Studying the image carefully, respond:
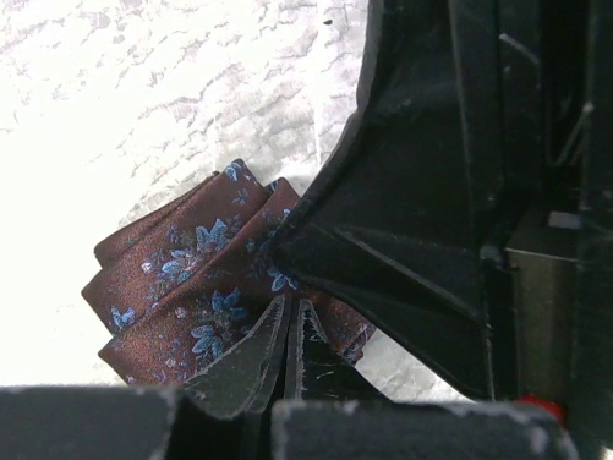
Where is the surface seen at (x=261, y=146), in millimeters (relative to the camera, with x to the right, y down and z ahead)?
(-17, -31, 181)

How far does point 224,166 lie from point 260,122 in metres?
0.021

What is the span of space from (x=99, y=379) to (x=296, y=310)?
0.082 m

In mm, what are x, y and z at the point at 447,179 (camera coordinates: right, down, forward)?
(25, -9, 85)

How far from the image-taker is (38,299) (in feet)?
0.525

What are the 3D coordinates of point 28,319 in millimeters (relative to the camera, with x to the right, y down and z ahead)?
(-93, 30, 159)

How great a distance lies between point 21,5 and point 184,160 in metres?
0.071

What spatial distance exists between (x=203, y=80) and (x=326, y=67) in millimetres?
47

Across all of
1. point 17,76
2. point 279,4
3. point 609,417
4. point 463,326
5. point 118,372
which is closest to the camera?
point 609,417

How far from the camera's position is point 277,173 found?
182 millimetres

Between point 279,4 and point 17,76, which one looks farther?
point 279,4

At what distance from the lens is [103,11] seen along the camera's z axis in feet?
0.547

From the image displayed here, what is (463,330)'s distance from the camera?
0.338ft

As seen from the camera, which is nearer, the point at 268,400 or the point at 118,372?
the point at 268,400

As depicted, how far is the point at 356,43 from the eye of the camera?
192 millimetres

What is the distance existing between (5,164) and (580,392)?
0.563ft

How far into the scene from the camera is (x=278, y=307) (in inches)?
5.23

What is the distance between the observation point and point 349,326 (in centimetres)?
15.4

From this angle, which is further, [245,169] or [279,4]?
[279,4]

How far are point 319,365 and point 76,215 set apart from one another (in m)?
0.113

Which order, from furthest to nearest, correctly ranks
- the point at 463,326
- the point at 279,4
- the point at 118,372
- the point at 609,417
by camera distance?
the point at 279,4 → the point at 118,372 → the point at 463,326 → the point at 609,417

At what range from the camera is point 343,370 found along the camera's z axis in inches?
3.49

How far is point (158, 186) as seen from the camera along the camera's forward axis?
17.1 cm
